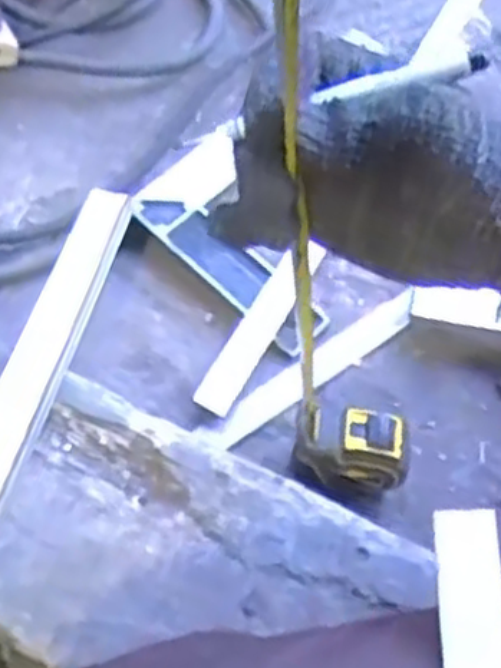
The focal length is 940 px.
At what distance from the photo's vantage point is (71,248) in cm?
63.1

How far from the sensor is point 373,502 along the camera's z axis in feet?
2.160

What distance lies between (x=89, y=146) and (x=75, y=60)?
0.081 meters

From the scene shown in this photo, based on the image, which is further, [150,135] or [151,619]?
[150,135]

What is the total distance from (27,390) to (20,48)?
36.4 centimetres

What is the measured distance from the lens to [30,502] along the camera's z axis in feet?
1.871

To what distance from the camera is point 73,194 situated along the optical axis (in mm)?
801

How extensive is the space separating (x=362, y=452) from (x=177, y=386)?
0.557 ft

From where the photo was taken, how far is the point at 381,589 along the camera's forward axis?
1.771ft

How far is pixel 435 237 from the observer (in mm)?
376

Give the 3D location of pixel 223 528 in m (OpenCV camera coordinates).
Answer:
(-0.015, 0.107, 0.557)

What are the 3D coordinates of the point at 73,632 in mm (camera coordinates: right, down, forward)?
(-94, 157, 539)

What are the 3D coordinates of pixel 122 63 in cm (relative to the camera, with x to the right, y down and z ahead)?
(-11.6, -24.3, 82.5)

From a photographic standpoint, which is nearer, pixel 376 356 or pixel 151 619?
pixel 151 619

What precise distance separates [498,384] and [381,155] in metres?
0.387

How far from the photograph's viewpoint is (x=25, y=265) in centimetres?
76.0

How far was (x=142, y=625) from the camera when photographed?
0.537 metres

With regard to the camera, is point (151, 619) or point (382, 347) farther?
point (382, 347)

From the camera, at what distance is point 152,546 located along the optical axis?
558mm

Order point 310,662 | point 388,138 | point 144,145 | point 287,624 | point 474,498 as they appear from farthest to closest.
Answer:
point 144,145 → point 474,498 → point 287,624 → point 310,662 → point 388,138

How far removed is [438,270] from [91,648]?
11.35 inches

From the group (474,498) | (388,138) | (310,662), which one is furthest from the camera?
(474,498)

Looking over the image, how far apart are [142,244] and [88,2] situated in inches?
11.84
